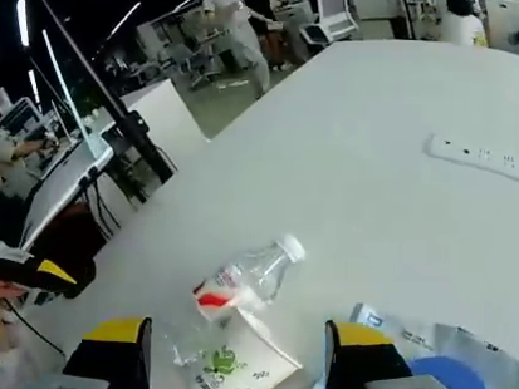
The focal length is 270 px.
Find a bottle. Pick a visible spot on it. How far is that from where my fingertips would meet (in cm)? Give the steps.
Where the fingertips would meet: pixel (257, 314), depth: about 12.8 cm
Bottle: pixel (249, 282), depth: about 23.0 cm
Ahead = object depth - fingertip depth = 23.0 - 12.8 = 10.2 cm
Right of the fingertips: about 0.1 cm
Down from the fingertips: about 1.4 cm
Distance = sqrt(ahead^2 + right^2 + down^2) = sqrt(10.2^2 + 0.1^2 + 1.4^2) = 10.3 cm
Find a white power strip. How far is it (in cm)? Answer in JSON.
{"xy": [439, 146], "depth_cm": 29.0}
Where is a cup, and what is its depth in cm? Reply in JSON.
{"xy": [238, 370], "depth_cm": 17.0}
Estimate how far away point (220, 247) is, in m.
0.351
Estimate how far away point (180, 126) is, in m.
1.911
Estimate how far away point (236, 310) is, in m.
0.204
